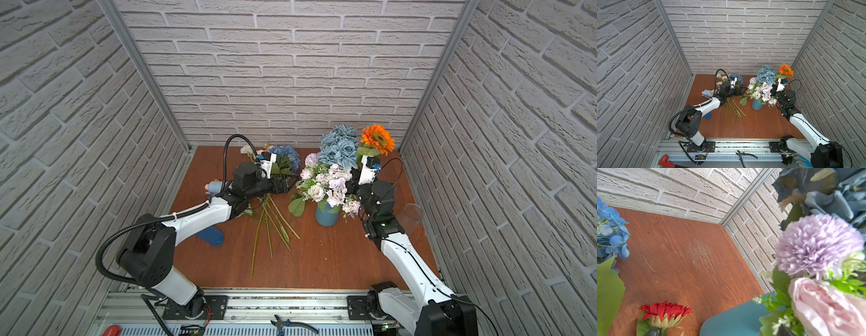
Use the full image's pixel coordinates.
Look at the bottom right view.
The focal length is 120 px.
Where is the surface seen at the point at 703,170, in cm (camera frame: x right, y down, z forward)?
(-10.4, -27.0, 44.7)

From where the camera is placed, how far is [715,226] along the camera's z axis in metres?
0.67

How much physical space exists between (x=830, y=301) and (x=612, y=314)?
0.25 metres

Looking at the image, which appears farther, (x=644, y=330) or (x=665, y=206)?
(x=665, y=206)

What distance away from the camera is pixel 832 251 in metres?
0.11

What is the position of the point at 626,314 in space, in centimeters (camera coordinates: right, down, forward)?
(-20.1, 11.3, 20.2)

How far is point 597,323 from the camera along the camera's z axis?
0.452 feet

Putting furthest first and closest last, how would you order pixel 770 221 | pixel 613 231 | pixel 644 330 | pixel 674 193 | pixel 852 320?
pixel 770 221 > pixel 674 193 > pixel 613 231 > pixel 644 330 > pixel 852 320

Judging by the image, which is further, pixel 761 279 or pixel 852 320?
pixel 761 279

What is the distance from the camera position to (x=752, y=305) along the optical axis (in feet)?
0.71

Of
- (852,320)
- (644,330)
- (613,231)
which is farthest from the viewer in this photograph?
(613,231)

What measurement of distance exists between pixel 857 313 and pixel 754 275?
641mm

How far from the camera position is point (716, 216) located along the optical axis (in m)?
0.72

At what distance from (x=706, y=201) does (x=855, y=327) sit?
592mm

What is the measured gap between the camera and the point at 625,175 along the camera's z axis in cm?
31.0

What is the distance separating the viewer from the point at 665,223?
16.38 inches

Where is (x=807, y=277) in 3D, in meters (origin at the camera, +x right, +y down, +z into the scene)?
(0.068, 0.022, 0.116)

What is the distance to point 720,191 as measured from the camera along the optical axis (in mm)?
588

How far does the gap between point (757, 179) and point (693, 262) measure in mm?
527

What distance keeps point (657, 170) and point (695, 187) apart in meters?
0.14

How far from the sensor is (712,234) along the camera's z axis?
0.61m

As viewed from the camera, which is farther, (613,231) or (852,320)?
(613,231)
